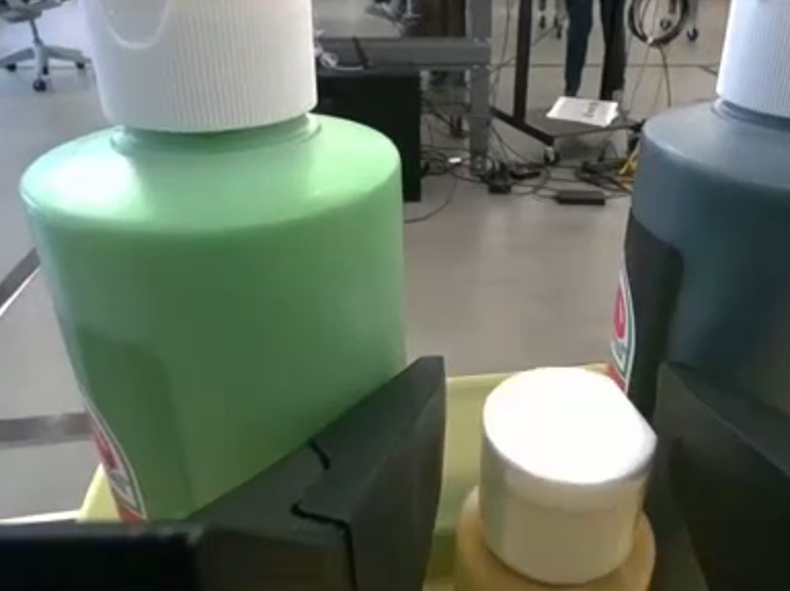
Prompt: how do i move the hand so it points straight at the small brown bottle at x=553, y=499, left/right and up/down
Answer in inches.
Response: left 0.1 / down 0.1

